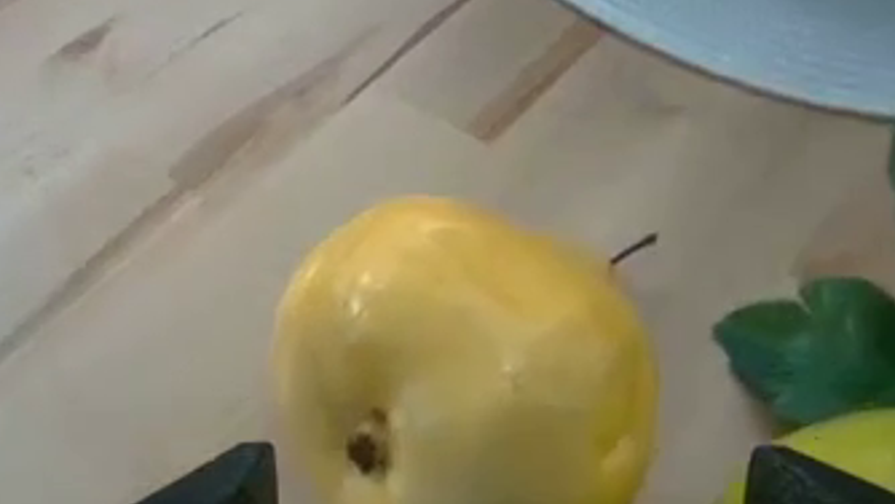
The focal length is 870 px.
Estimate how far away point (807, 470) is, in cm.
9.6
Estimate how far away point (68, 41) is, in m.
0.290
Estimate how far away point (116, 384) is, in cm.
22.6
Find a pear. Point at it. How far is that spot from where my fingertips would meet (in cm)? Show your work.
Where the fingertips would meet: pixel (516, 482), depth ≈ 11.0 cm
Pear: pixel (464, 387), depth ≈ 15.3 cm
Forward = object depth - fingertip depth = 15.3 - 11.0 = 4.3 cm
Right of the fingertips ≈ -0.5 cm
Down from the fingertips ≈ -0.9 cm
Total distance = √(forward² + right² + down²) = √(4.3² + (-0.5)² + (-0.9)²) = 4.4 cm
